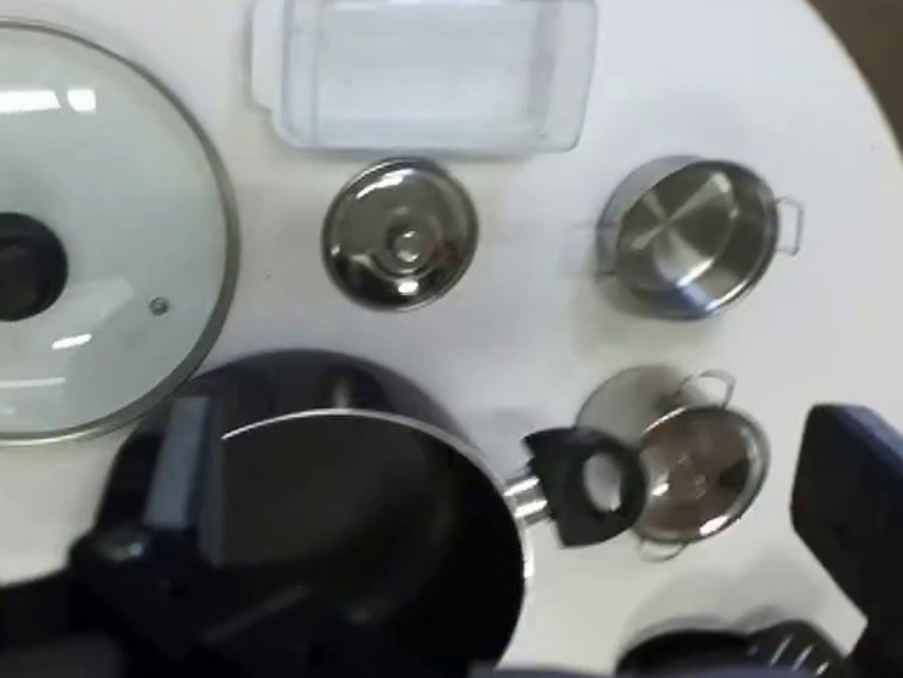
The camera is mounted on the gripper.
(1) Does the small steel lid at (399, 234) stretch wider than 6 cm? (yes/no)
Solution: yes
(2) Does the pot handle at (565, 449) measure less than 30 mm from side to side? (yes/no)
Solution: no
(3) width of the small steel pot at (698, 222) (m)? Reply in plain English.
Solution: Width-wise, the small steel pot at (698, 222) comes in at 0.087 m.
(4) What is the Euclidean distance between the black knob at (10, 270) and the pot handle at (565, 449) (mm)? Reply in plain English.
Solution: The direct distance between the black knob at (10, 270) and the pot handle at (565, 449) works out to 316 mm.
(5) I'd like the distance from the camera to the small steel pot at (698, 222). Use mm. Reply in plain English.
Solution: Seen from the camera, the small steel pot at (698, 222) lies at a depth of 562 mm.
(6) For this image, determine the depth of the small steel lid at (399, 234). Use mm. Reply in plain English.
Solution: From the lens, the small steel lid at (399, 234) is about 581 mm away.
